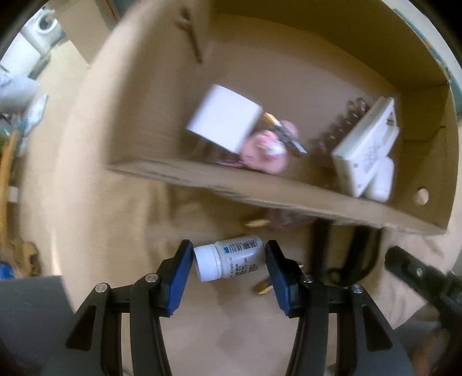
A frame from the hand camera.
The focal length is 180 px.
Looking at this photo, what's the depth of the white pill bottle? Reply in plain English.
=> 10.3cm, roughly.
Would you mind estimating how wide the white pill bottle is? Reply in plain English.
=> roughly 2.4cm
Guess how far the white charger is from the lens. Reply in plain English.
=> About 11.9cm from the camera.
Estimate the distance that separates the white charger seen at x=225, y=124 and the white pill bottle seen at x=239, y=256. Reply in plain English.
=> It's about 8.8cm.
